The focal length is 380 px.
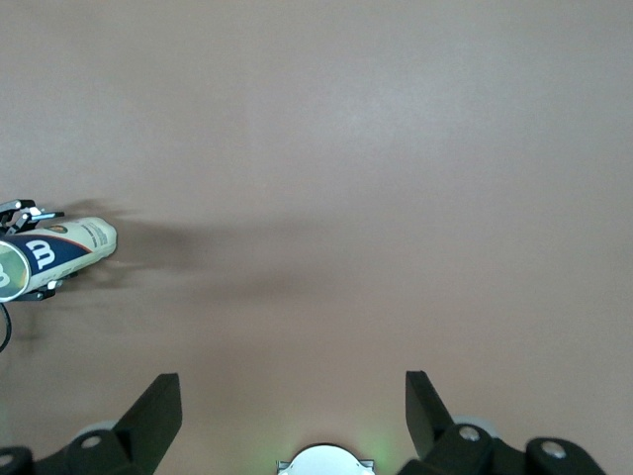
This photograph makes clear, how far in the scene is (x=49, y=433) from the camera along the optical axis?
740 mm

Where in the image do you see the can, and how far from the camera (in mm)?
(54, 257), 491 mm

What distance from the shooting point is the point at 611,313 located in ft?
2.135

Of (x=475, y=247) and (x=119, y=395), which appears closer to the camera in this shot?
(x=475, y=247)

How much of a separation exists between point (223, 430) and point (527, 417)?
56.8cm

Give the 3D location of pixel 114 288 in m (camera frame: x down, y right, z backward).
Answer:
(0.087, -0.362, -0.673)

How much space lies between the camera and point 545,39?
568mm

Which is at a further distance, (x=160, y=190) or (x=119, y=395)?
(x=119, y=395)

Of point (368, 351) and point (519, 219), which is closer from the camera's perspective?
point (519, 219)

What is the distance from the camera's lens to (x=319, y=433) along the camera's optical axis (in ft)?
2.360

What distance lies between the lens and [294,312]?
2.199ft

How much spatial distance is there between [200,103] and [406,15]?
0.343 m

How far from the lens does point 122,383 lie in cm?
71.1

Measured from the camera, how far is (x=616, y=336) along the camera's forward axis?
2.162 ft

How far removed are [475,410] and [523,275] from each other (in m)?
0.265

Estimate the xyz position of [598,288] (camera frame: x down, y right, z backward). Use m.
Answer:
(0.084, 0.475, -0.643)

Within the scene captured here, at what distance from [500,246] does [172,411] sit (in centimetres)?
61.1

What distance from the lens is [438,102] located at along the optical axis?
591 mm
